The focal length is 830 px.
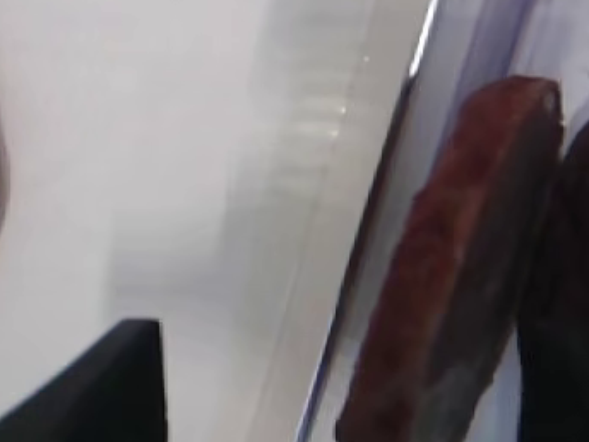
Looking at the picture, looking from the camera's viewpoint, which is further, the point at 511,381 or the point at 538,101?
the point at 511,381

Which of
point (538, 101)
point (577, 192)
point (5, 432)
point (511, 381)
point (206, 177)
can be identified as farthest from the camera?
point (511, 381)

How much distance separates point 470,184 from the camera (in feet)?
0.467

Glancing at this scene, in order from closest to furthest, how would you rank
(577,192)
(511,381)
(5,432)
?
1. (5,432)
2. (577,192)
3. (511,381)

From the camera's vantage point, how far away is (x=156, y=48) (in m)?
0.207

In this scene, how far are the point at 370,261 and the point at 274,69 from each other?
0.183 feet

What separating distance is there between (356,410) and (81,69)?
0.112 m

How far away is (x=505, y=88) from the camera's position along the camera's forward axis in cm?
15.8

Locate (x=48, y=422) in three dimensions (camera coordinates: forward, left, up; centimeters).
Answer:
(8.9, 2.5, -2.1)

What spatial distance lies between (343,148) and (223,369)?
0.066 m

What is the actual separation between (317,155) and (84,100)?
5.9cm

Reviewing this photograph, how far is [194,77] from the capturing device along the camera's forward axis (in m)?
0.209

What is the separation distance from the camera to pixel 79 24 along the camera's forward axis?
0.673ft

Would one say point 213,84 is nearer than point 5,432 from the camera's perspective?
No

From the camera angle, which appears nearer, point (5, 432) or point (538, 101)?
point (5, 432)

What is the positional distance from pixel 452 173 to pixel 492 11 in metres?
0.085

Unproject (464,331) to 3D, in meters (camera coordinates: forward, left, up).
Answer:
(0.157, -0.032, -0.021)

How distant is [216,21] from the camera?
207 millimetres

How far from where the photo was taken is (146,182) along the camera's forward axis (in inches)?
8.41

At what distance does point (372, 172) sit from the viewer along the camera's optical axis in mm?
216

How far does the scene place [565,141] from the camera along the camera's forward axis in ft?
0.724

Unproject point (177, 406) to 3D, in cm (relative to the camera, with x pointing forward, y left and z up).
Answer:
(22.5, 3.1, -4.9)
